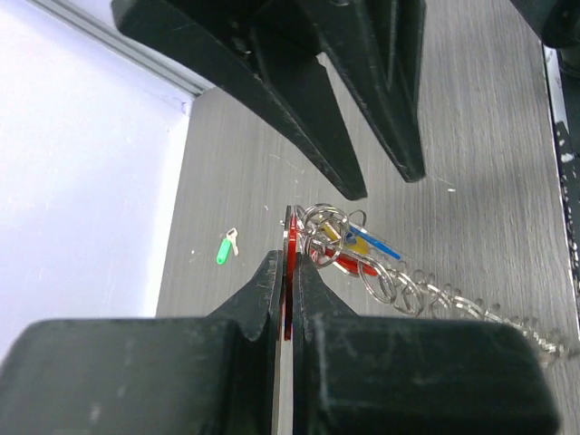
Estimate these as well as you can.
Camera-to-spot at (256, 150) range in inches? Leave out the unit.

25.8

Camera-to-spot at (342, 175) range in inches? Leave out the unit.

6.2

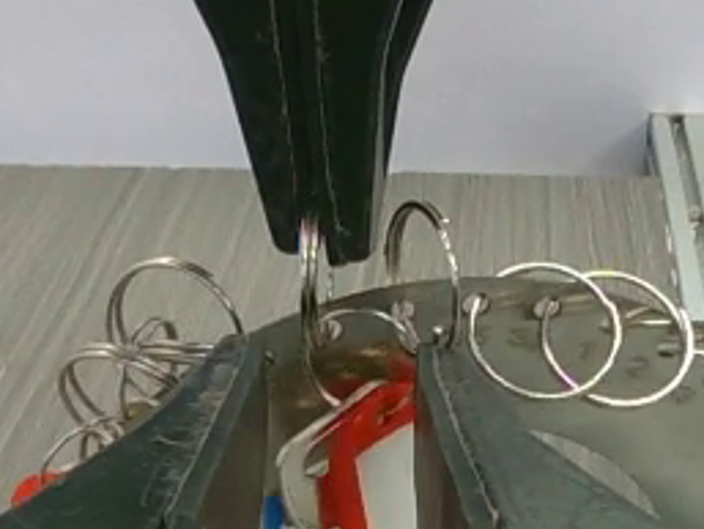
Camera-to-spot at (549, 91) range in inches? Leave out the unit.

25.3

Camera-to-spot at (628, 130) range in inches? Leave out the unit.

25.7

